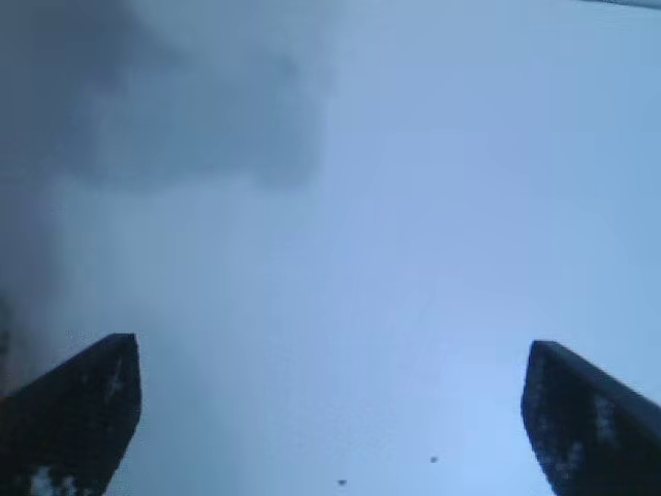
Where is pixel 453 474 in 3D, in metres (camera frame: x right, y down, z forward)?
(0.061, 0.121, 0.270)

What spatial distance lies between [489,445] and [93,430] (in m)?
0.223

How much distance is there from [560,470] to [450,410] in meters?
0.168

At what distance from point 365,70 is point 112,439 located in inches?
7.93

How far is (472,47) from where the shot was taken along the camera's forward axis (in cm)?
26.3

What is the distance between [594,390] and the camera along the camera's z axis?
95 millimetres

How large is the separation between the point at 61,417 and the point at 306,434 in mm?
193

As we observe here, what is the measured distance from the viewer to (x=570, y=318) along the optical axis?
0.268 meters

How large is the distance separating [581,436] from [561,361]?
1.5 cm

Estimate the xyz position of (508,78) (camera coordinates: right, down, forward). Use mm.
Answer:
(87, -79, 265)

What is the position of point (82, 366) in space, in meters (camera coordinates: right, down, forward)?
(-0.047, 0.024, 0.099)

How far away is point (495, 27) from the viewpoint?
0.852ft

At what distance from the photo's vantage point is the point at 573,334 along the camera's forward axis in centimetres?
26.9

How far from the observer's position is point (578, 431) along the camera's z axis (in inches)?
3.93

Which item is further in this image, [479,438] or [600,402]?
[479,438]

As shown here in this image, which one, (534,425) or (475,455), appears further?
(475,455)

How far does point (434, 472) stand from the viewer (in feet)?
0.885

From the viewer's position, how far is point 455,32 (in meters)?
0.260

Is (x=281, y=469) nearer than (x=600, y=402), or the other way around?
(x=600, y=402)

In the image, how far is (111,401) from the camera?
10.6cm

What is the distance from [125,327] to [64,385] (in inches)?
6.94
